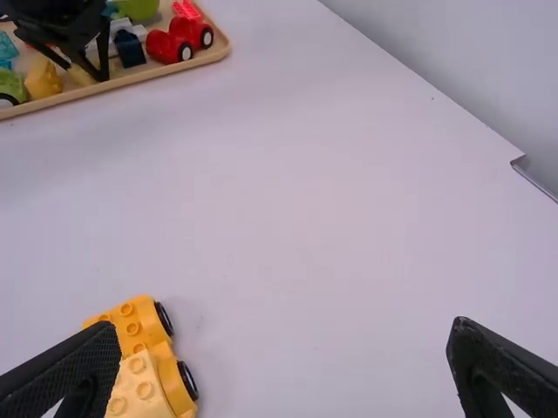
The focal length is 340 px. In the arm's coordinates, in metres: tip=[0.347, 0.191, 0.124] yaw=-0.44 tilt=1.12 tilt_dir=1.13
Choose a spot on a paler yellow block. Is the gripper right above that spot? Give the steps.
Paler yellow block: at (136, 389)
Going straight down, the gripper lands: below the picture
Gap right in the picture ≈ -0.084 m
Gap up in the picture ≈ 0.010 m
Picture right, in the arm's axes = (cos(yaw), sin(yaw)) = (cos(-0.44), sin(-0.44)) = (0.905, -0.426)
Picture up, in the arm's axes = (-sin(yaw), cos(yaw)) = (0.426, 0.905)
Move = gap right × picture right + gap up × picture up = -0.084 × (0.905, -0.426) + 0.010 × (0.426, 0.905) = (-0.072, 0.045) m
Target = tip + move = (0.347, 0.191) + (-0.072, 0.045) = (0.275, 0.236) m
Distance to move = √((-0.072)² + 0.045²) = 0.085 m
Lined up (within 0.02 m)? 0.085 ≥ 0.02, so no
